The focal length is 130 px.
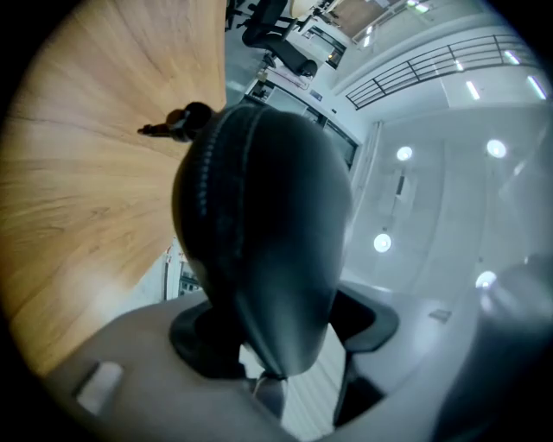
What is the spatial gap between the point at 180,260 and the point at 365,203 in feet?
17.78

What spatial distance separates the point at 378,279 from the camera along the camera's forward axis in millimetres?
2739

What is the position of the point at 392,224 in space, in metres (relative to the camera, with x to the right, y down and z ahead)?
(2.935, 0.120, 2.911)

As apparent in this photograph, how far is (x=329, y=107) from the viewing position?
3.14 meters

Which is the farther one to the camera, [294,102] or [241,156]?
[294,102]

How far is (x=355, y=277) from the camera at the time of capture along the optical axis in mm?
3295

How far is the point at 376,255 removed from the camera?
9.988 feet

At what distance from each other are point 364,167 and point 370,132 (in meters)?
1.50

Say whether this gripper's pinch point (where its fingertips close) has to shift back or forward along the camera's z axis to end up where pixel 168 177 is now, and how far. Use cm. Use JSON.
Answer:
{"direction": "forward", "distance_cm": 33.5}

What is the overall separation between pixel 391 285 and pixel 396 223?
1598mm

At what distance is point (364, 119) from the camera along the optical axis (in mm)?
3550

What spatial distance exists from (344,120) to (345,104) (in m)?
0.64

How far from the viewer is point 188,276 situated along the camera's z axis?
9.813 ft

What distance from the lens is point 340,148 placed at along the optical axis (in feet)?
12.75

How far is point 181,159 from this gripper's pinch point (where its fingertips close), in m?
0.70

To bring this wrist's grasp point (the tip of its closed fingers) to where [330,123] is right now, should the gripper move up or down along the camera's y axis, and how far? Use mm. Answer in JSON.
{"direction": "up", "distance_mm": 3200}

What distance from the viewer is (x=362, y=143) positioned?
380.6 cm

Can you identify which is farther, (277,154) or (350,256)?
(350,256)

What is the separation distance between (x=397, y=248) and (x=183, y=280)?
574.1 cm

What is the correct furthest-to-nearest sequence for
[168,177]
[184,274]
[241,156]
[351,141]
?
[351,141] → [184,274] → [168,177] → [241,156]

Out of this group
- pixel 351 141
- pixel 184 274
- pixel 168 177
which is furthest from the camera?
pixel 351 141

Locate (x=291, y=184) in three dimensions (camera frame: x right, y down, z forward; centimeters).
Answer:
(0.3, -1.5, 5.3)

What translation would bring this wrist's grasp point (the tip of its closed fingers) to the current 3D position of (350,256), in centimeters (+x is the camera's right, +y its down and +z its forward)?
(205.8, 110.0, 358.7)

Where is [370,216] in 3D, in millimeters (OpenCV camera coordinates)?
(2639, -102, 3551)

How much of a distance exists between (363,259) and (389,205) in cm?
170.3

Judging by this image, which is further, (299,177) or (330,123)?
(330,123)

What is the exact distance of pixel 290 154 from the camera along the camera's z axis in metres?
0.05
